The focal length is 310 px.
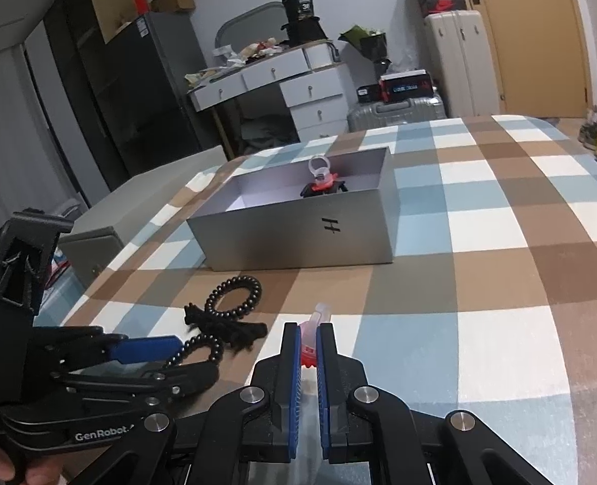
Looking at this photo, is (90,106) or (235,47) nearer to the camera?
(235,47)

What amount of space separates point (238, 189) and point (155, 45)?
1959 mm

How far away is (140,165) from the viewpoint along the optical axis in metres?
2.29

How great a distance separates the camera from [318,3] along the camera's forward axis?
5.313 feet

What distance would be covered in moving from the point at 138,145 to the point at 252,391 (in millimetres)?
2578

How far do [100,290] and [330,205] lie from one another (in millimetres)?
357

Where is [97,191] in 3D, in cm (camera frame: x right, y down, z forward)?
(-207.0, -53.8, 269.1)

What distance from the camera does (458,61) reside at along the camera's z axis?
120.2cm

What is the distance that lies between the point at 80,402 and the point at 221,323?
0.13 meters

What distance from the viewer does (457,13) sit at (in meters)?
1.06

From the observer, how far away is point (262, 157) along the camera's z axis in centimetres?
66.1

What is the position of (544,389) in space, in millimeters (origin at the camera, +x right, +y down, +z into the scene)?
(126, 75, 109)

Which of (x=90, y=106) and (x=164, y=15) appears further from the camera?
(x=90, y=106)

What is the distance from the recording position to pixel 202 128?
2000mm

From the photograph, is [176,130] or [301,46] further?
[176,130]

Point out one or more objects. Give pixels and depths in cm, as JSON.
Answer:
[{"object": "checked tablecloth", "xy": [529, 255], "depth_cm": 18.8}]

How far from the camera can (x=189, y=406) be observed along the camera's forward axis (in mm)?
179

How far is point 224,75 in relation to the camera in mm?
1688
